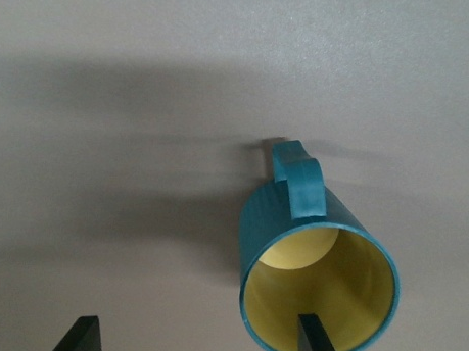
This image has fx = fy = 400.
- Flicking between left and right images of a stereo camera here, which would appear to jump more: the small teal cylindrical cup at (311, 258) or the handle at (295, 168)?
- the handle
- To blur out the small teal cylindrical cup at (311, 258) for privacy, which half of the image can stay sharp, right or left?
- left
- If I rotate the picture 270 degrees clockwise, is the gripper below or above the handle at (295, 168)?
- below
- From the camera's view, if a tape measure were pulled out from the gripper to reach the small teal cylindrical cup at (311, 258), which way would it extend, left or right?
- right
